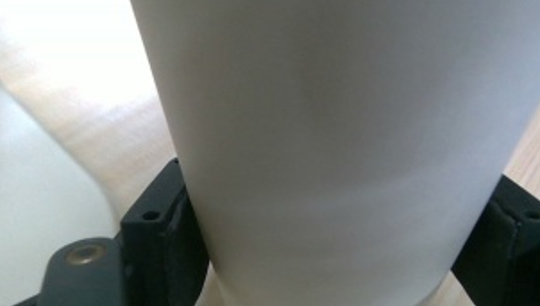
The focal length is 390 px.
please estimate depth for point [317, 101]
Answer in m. ~0.044m
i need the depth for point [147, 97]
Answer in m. ~0.179m
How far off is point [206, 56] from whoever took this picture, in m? ~0.045m
